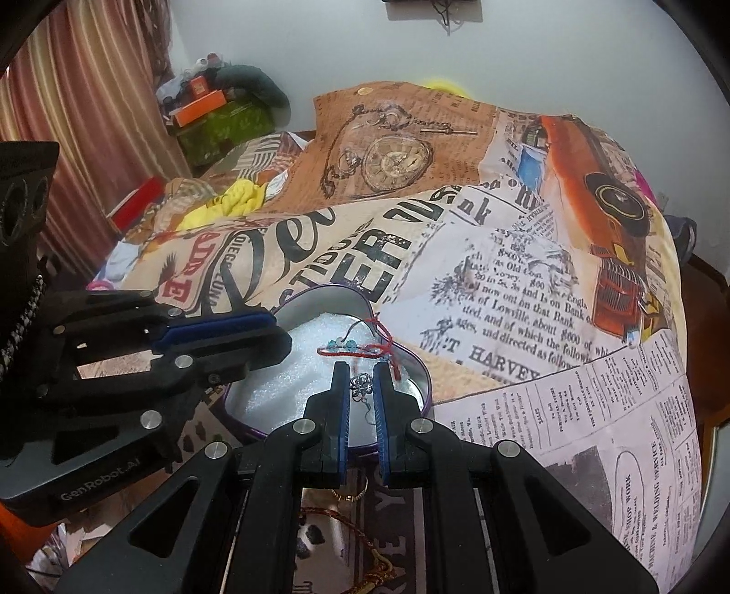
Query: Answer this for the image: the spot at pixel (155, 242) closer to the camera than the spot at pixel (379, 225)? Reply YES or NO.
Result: NO
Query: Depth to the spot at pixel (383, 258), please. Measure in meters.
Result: 0.217
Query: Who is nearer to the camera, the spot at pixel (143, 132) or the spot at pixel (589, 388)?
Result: spot at pixel (589, 388)
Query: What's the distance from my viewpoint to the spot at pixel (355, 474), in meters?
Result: 0.125
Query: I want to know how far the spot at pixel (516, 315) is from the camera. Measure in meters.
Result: 0.169
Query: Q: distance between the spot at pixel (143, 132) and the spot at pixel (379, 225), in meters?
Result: 1.854
